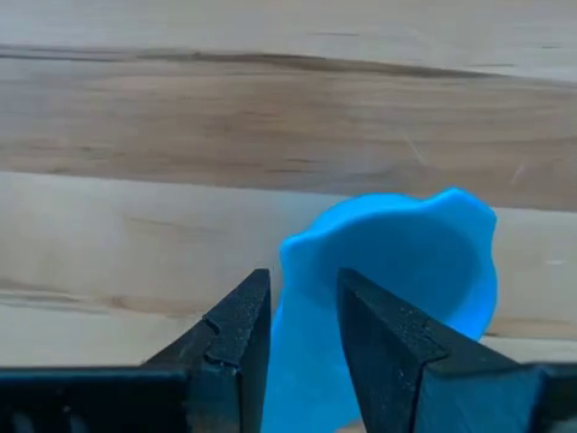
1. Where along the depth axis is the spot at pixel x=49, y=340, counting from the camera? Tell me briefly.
It's roughly 14.9 centimetres from the lens.
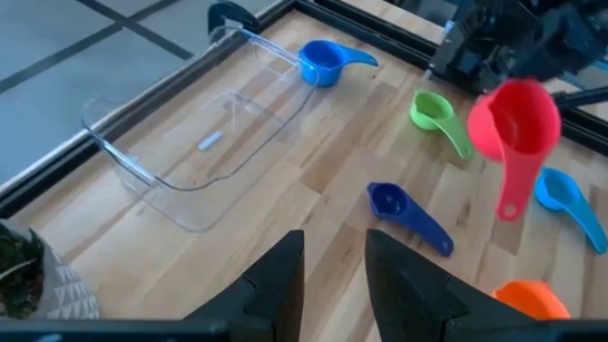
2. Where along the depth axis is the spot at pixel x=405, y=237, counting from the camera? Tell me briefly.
It's roughly 46.8 centimetres from the lens.
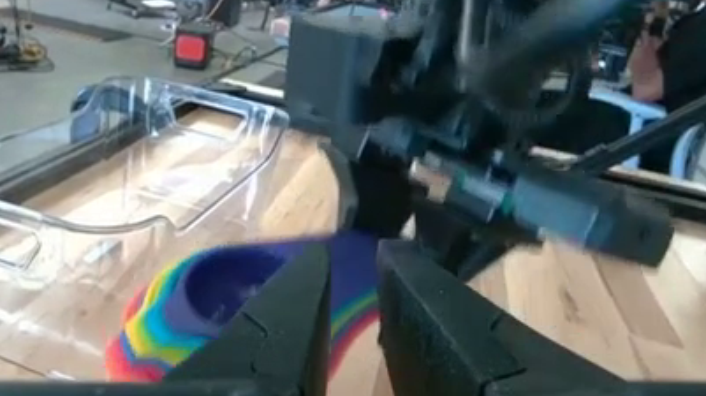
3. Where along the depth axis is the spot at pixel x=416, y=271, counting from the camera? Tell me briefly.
It's roughly 9.2 centimetres from the lens.
